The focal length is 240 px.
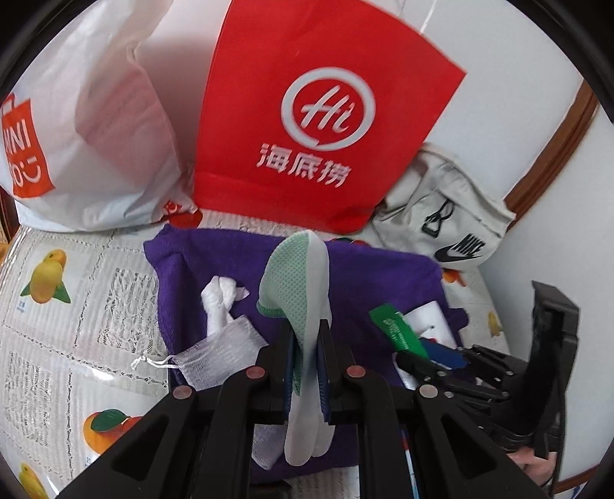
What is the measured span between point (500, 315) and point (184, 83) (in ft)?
2.820

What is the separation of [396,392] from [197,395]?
70 millimetres

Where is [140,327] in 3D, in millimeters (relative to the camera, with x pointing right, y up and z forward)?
(-140, -53, 163)

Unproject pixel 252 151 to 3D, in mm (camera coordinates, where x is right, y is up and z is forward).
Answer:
(-49, 112, 208)

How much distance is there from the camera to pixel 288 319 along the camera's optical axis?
0.370 ft

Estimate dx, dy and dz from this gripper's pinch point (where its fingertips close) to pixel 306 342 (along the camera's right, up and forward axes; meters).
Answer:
(0.002, -0.001, -0.023)

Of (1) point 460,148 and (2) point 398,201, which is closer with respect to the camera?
(2) point 398,201

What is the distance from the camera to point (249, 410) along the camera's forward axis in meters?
0.062

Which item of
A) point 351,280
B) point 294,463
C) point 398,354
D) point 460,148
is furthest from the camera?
point 460,148

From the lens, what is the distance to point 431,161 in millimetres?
256

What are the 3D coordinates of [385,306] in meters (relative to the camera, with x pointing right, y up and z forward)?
(0.079, -0.038, 0.215)

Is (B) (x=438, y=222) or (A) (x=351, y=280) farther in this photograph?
(B) (x=438, y=222)

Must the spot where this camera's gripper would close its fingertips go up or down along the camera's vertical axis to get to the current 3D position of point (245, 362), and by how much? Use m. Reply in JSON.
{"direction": "down", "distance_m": 0.040}

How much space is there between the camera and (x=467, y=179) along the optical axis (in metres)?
0.264

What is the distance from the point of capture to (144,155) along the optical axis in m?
0.159

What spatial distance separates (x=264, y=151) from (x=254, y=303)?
0.146m

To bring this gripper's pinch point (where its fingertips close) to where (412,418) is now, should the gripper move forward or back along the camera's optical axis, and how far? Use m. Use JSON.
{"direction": "back", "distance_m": 0.070}

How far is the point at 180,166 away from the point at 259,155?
9.7 centimetres

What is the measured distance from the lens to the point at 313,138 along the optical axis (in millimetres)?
201

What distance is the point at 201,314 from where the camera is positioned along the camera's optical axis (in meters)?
0.186

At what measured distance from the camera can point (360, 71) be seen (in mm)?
145

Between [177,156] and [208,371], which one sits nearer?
[208,371]

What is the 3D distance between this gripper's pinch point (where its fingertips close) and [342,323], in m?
0.120

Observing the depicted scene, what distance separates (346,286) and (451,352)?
14.0 centimetres

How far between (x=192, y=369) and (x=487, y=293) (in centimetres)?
60.5

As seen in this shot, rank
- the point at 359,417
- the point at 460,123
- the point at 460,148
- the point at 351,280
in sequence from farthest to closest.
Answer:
1. the point at 460,148
2. the point at 460,123
3. the point at 351,280
4. the point at 359,417

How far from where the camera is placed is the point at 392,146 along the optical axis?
0.210 metres
